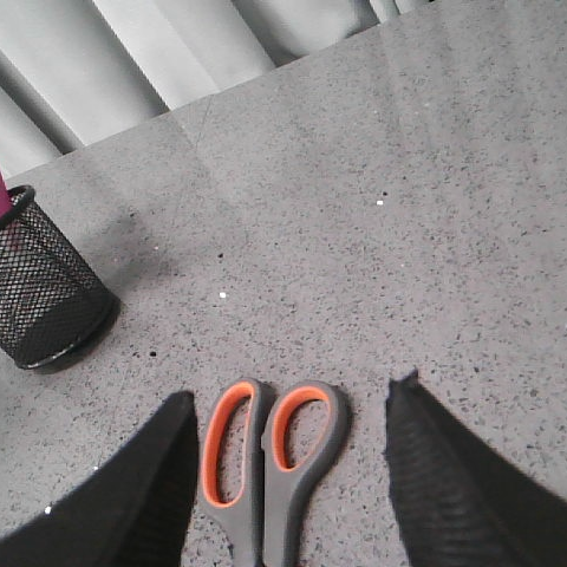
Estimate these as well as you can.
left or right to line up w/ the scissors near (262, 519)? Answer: left
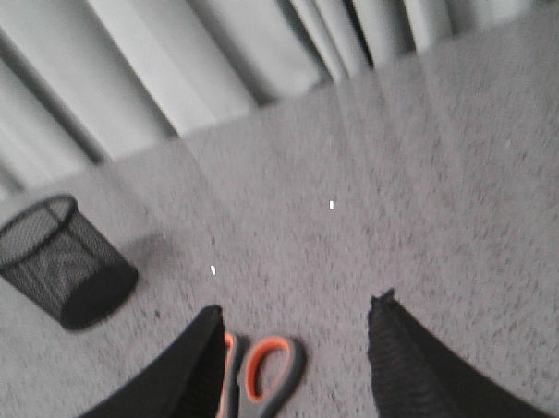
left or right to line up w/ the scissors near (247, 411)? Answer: left
